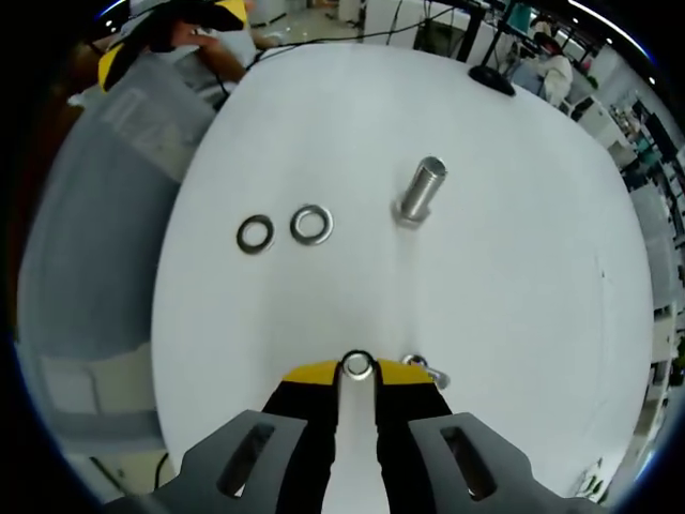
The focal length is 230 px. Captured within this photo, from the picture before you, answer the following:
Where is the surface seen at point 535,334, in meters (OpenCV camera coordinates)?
(0.184, 0.073, 0.160)

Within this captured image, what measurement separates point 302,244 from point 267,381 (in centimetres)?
11.2

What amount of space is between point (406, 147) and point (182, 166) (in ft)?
0.901

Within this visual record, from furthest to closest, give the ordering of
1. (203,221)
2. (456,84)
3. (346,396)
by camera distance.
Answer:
1. (456,84)
2. (203,221)
3. (346,396)

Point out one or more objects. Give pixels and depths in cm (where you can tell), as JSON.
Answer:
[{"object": "small bolt", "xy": [441, 378], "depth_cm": 15.0}, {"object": "small washer", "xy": [358, 365]}]

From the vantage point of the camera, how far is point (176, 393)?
13.6 cm

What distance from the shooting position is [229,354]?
151 millimetres

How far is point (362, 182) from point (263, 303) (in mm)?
132

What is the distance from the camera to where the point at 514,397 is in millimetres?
144

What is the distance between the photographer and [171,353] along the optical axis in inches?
5.77

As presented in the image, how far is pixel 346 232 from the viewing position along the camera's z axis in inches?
7.14

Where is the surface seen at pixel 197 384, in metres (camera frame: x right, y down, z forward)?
(-0.131, 0.106, 0.141)

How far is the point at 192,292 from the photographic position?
0.536ft

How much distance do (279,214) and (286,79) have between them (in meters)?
0.243

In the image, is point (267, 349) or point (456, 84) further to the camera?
point (456, 84)

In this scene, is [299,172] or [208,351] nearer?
[208,351]

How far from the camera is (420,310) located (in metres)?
0.166

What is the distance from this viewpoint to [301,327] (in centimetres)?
16.0
